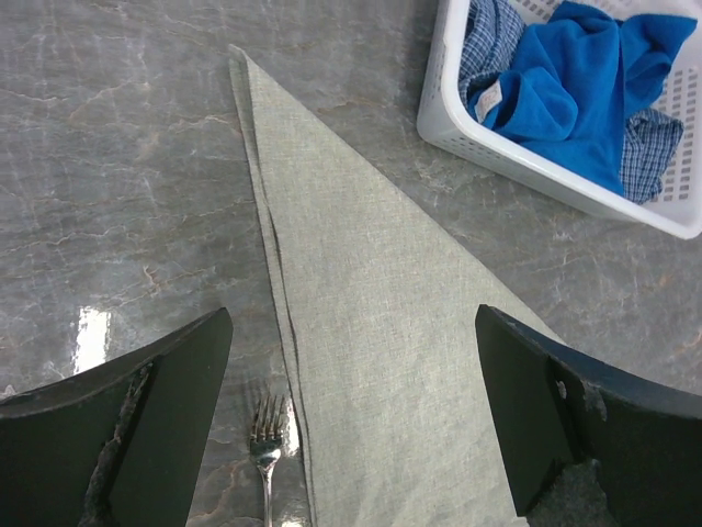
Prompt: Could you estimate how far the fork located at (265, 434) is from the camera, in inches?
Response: 13.5 inches

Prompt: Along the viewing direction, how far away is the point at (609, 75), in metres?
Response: 0.426 metres

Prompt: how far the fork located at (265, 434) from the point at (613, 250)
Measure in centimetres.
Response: 47.4 centimetres

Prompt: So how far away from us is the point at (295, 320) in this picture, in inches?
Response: 14.2 inches

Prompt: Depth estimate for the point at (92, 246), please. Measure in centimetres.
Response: 30.2 centimetres

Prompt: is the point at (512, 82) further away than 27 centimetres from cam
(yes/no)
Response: yes

